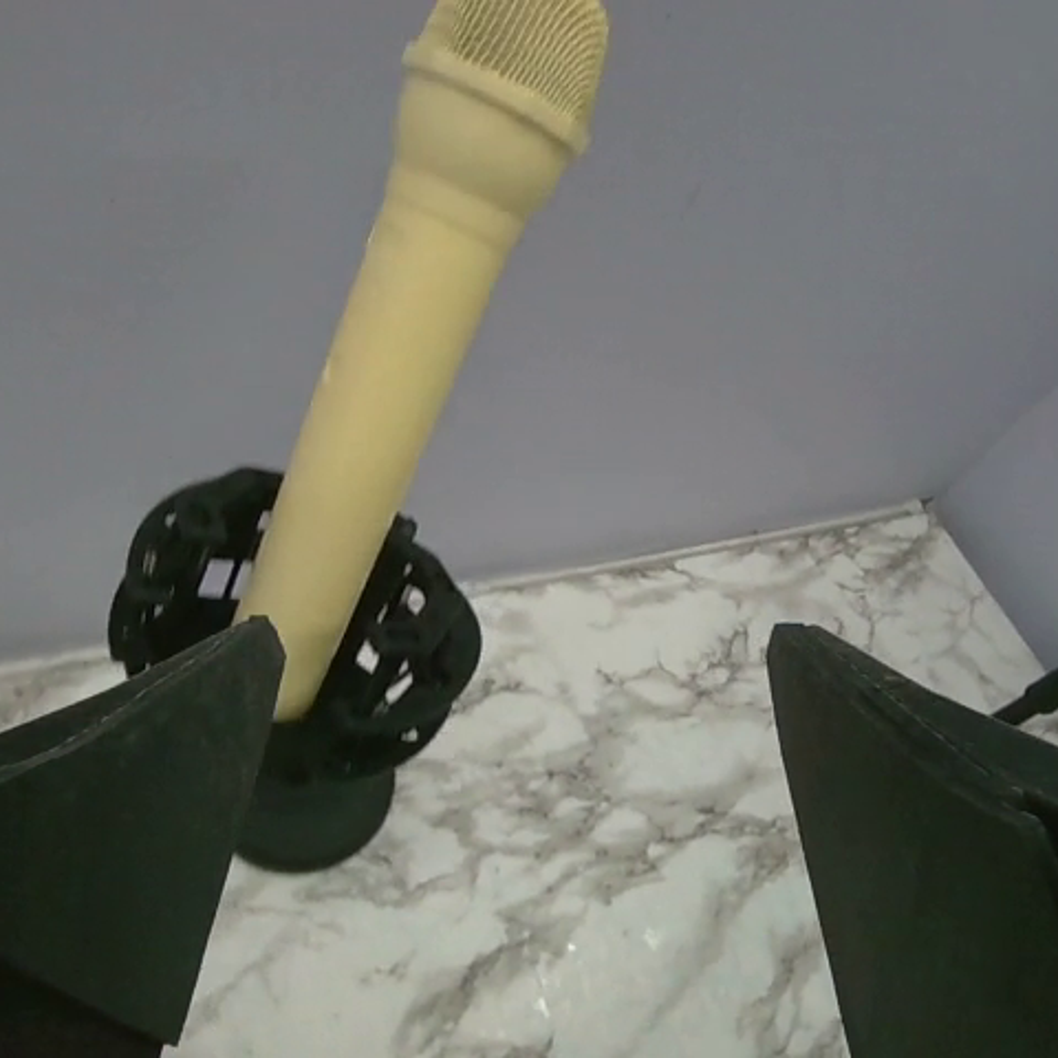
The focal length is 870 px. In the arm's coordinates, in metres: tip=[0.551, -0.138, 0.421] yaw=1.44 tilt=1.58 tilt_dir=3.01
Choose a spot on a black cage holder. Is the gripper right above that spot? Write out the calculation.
Black cage holder: at (411, 649)
Spot straight below the gripper: (271, 1051)
Offset right in the image ≈ -0.005 m, after correcting for the viewing angle (in raw pixels, the point is right of the landing spot)
Offset up in the image ≈ 0.058 m
Image right, in the arm's axes = (cos(yaw), sin(yaw)) = (cos(1.44), sin(1.44)) = (0.130, 0.991)
Image up, in the arm's axes = (-sin(yaw), cos(yaw)) = (-0.991, 0.130)
Move = offset right × image right + offset up × image up = -0.005 × (0.130, 0.991) + 0.058 × (-0.991, 0.130) = (-0.058, 0.003) m
Goal = tip + move = (0.551, -0.138) + (-0.058, 0.003) = (0.493, -0.135) m
Length of the move = √((-0.058)² + 0.003²) = 0.058 m
Lined up (within 0.02 m)? 0.058 ≥ 0.02, so no
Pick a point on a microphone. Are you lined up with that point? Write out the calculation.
Microphone: at (503, 71)
Spot straight below the gripper: (271, 1051)
Offset right in the image ≈ -0.023 m, after correcting for the viewing angle (in raw pixels, the point is right of the landing spot)
Offset up in the image ≈ 0.127 m
Image right, in the arm's axes = (cos(yaw), sin(yaw)) = (cos(1.44), sin(1.44)) = (0.130, 0.991)
Image up, in the arm's axes = (-sin(yaw), cos(yaw)) = (-0.991, 0.130)
Move = offset right × image right + offset up × image up = -0.023 × (0.130, 0.991) + 0.127 × (-0.991, 0.130) = (-0.129, -0.006) m
Goal = tip + move = (0.551, -0.138) + (-0.129, -0.006) = (0.422, -0.144) m
Length of the move = √((-0.129)² + (-0.006)²) = 0.129 m
Lined up (within 0.02 m)? 0.129 ≥ 0.02, so no
